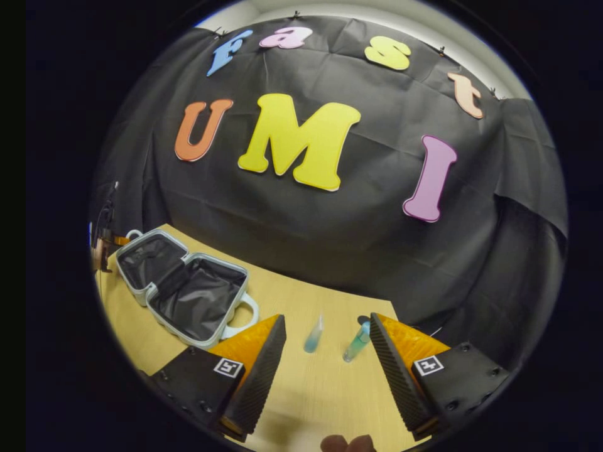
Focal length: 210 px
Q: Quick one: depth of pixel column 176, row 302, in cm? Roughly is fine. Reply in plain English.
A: The distance from the camera to pixel column 176, row 302 comes out to 42 cm.
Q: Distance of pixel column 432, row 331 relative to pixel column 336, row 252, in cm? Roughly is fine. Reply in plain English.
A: The distance from pixel column 336, row 252 to pixel column 432, row 331 is 73 cm.
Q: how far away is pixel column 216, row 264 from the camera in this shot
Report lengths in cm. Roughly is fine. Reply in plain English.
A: Relative to the camera, pixel column 216, row 264 sits at a depth of 57 cm.
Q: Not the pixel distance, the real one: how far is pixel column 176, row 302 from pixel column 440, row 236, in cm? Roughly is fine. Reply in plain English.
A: The straight-line distance between pixel column 176, row 302 and pixel column 440, row 236 is 86 cm.
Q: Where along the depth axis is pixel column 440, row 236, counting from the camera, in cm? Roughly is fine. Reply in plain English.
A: Pixel column 440, row 236 sits 57 cm from the camera.
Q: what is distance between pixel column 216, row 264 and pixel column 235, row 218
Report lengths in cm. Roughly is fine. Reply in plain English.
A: A string stretched from pixel column 216, row 264 to pixel column 235, row 218 would measure 21 cm.
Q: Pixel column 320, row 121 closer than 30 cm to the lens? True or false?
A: False
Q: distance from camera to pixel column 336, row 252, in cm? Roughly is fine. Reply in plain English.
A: From where the picture was taken, pixel column 336, row 252 is about 65 cm away.
